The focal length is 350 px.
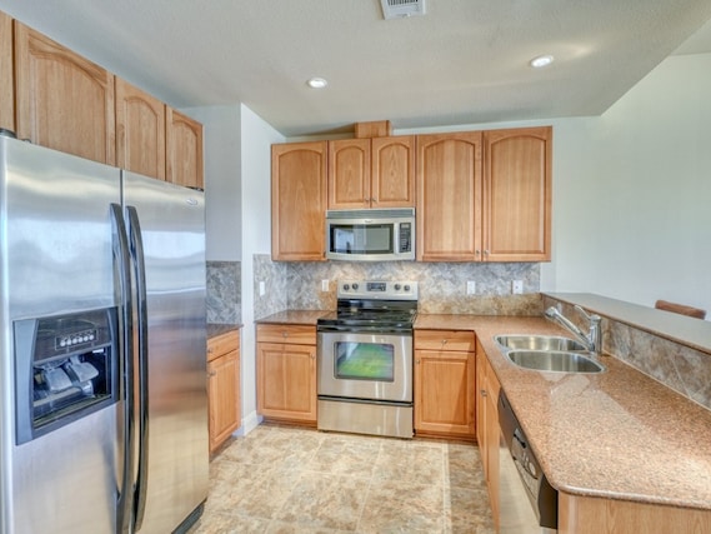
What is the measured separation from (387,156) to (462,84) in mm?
811

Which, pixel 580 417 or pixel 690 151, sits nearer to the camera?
pixel 580 417

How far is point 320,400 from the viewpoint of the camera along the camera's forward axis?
2.78m

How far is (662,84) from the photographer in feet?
8.96

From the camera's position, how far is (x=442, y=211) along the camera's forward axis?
282 centimetres

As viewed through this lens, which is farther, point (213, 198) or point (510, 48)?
point (213, 198)

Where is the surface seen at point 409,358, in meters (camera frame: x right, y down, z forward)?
(0.42, 0.70, 2.62)

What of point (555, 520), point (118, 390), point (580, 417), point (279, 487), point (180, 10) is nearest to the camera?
point (555, 520)

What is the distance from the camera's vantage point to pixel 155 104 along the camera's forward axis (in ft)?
7.05

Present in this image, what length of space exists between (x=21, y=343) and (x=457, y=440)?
259 cm

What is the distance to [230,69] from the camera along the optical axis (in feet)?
7.13

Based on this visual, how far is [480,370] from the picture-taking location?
2224 mm

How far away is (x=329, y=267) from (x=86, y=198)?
2.22 m

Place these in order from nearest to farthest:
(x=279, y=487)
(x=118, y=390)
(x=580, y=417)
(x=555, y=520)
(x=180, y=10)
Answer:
1. (x=555, y=520)
2. (x=580, y=417)
3. (x=118, y=390)
4. (x=180, y=10)
5. (x=279, y=487)

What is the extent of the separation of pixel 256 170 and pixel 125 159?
1.08m

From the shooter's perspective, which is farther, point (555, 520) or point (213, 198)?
point (213, 198)

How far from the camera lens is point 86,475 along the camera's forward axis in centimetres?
127

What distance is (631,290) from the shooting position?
9.20ft

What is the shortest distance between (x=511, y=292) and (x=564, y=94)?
61.8 inches

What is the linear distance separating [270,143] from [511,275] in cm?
245

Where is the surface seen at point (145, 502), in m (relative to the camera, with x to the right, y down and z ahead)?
(-0.86, 0.97, 1.47)

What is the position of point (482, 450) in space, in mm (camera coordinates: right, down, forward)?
(780, 1118, 2073)

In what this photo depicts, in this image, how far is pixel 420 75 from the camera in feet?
7.16
